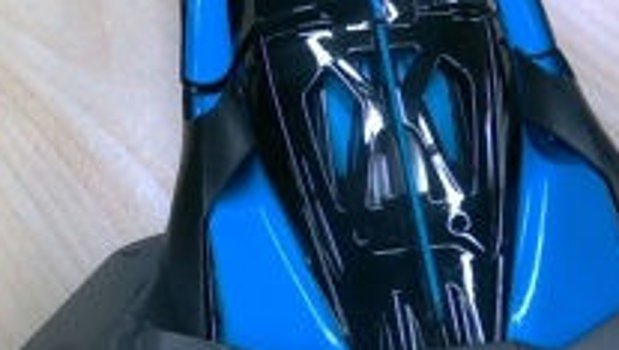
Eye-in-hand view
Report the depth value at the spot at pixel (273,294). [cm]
7.1
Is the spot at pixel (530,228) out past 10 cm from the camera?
no
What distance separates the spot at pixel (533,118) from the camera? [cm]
8.0
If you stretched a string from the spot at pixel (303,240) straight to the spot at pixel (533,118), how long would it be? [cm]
3.3
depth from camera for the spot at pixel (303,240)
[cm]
7.5
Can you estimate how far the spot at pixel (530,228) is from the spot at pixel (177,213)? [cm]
4.2
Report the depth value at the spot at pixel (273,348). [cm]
6.8
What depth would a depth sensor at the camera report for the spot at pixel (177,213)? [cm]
7.9
